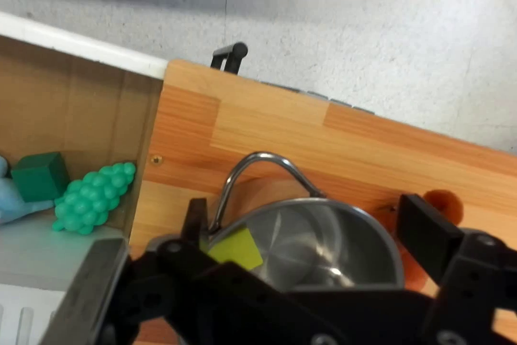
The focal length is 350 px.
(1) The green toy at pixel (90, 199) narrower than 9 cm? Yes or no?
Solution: Yes
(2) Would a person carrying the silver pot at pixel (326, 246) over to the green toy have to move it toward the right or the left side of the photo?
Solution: left
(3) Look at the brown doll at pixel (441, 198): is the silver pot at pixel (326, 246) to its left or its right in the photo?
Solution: left
